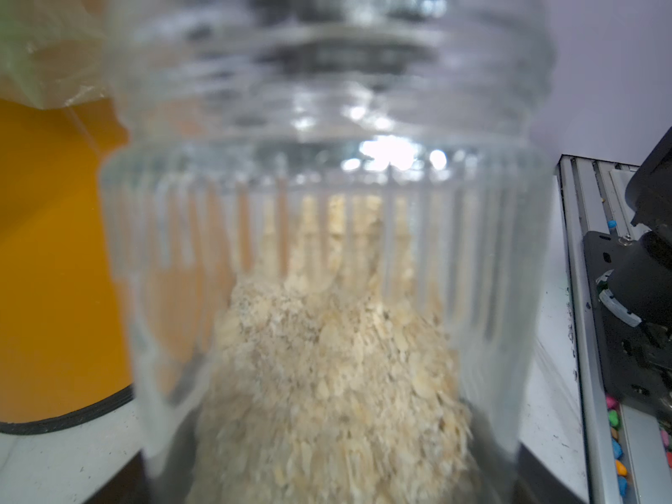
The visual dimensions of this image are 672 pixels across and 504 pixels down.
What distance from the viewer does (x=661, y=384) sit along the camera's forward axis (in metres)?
0.217

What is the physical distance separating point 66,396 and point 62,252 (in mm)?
114

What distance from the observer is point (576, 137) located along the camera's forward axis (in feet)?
1.519

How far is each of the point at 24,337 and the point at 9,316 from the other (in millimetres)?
18

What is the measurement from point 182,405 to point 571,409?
263mm

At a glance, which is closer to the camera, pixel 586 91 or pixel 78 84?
pixel 78 84

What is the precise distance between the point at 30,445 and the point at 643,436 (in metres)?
0.440

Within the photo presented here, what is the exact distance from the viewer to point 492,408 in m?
0.216

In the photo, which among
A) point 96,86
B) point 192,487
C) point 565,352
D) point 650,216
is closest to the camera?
point 192,487

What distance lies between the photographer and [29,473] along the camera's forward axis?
7.70 inches

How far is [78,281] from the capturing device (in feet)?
0.553

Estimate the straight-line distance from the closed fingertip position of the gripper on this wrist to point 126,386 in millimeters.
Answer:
215

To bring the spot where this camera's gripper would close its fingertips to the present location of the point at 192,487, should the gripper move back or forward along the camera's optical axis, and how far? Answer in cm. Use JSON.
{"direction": "back", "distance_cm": 3.6}

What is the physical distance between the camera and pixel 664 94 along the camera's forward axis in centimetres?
39.6

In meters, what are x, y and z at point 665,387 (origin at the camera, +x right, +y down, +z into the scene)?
(0.252, 0.097, 0.216)

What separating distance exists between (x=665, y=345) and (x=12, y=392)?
1.561 feet

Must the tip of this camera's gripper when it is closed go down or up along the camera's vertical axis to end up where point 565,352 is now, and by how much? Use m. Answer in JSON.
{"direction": "down", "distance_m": 0.032}

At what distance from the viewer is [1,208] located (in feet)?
0.421

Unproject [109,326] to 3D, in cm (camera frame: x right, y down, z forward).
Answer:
(-15.7, 4.9, 19.8)

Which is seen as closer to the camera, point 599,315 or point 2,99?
point 2,99

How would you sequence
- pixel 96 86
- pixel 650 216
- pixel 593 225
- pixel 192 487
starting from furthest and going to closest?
pixel 593 225 → pixel 650 216 → pixel 96 86 → pixel 192 487

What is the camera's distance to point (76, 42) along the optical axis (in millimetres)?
120

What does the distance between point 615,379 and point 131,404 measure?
0.379 m

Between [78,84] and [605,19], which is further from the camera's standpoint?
[605,19]

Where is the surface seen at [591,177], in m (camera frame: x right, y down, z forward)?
(0.400, -0.110, 0.440)

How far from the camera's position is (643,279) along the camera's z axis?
0.220 m

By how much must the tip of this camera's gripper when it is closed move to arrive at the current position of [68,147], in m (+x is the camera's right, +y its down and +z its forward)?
(-0.131, -0.097, 0.042)
